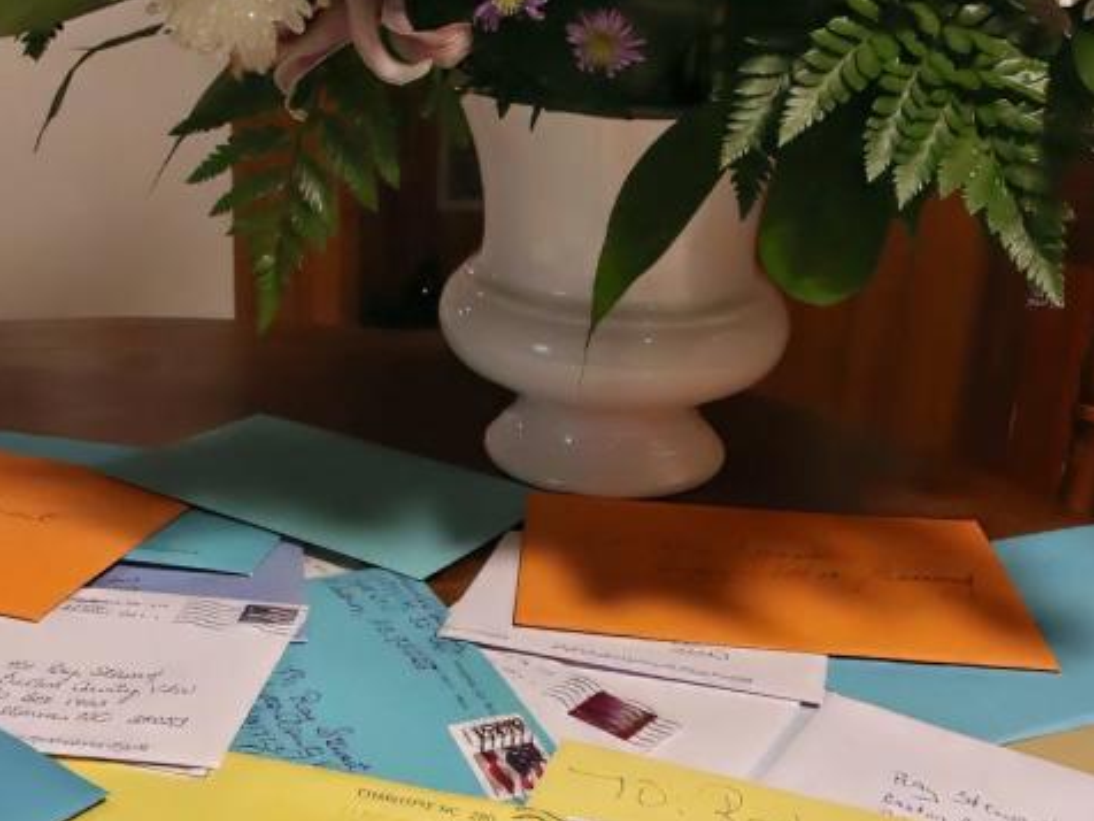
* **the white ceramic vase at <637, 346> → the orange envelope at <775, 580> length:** 9.3 cm
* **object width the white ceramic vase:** 14.4 cm
